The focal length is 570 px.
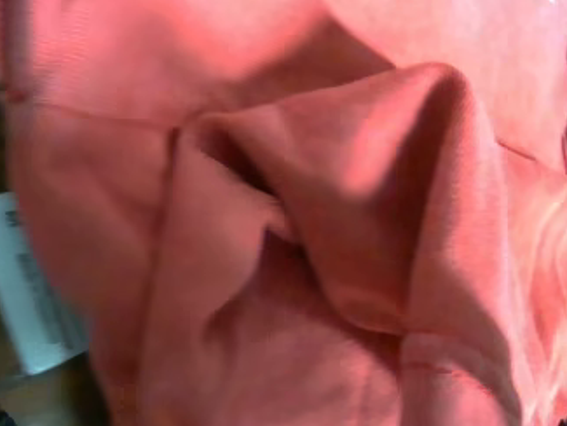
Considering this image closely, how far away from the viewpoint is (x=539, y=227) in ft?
0.55

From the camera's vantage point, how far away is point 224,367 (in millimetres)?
101

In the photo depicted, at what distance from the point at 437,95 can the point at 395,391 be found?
6.3 cm

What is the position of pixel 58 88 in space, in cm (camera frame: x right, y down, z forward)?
(-3.8, -2.1, 9.8)

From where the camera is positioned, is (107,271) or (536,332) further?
(536,332)

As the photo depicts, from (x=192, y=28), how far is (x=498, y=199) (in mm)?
69

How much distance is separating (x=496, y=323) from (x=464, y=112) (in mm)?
42

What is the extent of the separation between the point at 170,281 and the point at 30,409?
3.5cm

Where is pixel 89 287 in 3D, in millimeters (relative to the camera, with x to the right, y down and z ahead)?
(-34, 13, 99)

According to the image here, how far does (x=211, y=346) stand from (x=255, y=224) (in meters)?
0.02

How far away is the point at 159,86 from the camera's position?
4.36 inches

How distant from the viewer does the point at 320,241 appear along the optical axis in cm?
11.4

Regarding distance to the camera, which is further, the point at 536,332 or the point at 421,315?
the point at 536,332

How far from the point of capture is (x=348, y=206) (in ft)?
0.36

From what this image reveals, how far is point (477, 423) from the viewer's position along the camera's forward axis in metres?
0.09

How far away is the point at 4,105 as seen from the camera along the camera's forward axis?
0.10m

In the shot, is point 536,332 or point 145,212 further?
point 536,332

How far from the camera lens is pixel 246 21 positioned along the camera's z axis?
125mm

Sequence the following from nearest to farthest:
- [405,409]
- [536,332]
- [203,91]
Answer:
[405,409] < [203,91] < [536,332]

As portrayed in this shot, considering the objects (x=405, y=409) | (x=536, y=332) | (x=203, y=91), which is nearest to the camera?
(x=405, y=409)

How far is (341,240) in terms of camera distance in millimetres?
113

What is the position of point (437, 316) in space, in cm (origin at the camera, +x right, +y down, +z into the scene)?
(2.7, 1.8, 9.9)

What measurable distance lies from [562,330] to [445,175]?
0.276 ft
